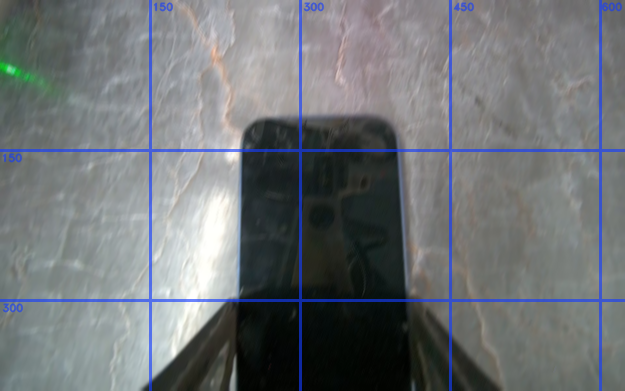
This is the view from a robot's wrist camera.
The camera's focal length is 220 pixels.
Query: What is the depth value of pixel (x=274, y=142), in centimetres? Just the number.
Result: 10.6
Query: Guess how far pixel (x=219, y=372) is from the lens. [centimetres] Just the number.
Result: 8.1
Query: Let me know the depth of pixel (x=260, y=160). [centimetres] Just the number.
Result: 10.5
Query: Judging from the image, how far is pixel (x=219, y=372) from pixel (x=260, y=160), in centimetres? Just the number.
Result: 8.0
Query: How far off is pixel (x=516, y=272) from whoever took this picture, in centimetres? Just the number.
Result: 10.3
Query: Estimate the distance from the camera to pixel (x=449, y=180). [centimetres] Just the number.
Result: 10.9
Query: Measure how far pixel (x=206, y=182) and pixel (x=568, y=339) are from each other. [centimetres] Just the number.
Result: 18.0
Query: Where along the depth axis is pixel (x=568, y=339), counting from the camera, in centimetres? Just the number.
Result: 9.9
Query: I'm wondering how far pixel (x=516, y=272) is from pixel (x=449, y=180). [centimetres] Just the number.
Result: 5.0
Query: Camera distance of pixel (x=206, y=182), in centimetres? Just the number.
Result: 10.7
